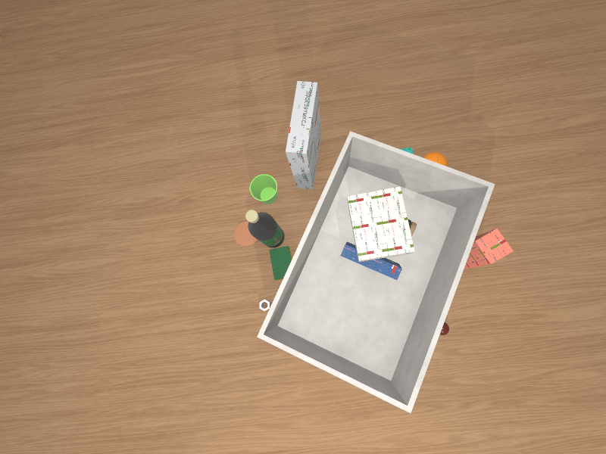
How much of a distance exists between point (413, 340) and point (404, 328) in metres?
0.072

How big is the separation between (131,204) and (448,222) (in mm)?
1080

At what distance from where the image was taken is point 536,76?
111.8cm

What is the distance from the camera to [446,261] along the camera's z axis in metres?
0.922

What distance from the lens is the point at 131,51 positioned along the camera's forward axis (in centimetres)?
128.4

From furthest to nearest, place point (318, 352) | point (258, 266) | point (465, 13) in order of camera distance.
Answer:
point (465, 13) > point (258, 266) > point (318, 352)

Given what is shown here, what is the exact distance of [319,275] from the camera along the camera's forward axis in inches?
41.14

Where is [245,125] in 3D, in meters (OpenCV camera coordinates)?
(-0.209, -0.368, 1.177)

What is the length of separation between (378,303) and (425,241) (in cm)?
24.6

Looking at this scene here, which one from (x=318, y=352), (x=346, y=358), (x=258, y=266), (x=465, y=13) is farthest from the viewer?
(x=465, y=13)

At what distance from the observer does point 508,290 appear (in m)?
0.990

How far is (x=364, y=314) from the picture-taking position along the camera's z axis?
1009 millimetres

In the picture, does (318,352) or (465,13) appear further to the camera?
(465,13)

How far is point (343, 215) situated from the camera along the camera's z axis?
1.077m

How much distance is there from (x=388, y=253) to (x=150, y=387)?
845 mm

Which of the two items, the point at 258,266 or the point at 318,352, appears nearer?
the point at 318,352

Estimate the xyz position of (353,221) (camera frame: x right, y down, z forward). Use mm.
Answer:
(144, -16, 929)

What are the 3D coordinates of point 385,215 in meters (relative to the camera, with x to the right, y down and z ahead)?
(0.234, -0.033, 0.919)

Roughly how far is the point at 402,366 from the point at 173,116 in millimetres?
1147

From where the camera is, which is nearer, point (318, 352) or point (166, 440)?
point (318, 352)

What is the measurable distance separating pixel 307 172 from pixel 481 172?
584 mm

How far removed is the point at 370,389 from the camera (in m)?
0.767

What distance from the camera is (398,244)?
35.47 inches
